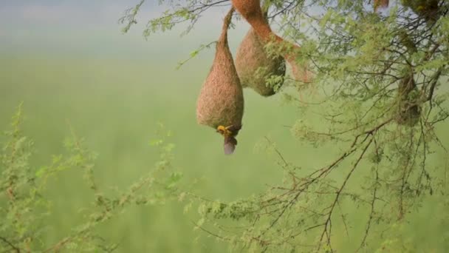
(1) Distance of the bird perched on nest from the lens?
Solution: The camera is 3.21 meters from the bird perched on nest.
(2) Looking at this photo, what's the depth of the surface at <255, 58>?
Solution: About 3.26 meters.
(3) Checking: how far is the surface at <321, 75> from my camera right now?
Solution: The camera is 2.84 meters from the surface at <321, 75>.
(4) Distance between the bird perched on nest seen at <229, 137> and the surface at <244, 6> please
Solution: It comes to 0.59 meters.
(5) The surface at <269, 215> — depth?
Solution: The camera is 3.15 meters from the surface at <269, 215>.
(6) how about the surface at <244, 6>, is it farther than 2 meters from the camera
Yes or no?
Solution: yes
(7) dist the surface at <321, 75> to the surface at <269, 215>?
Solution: Around 0.68 meters, point to point.
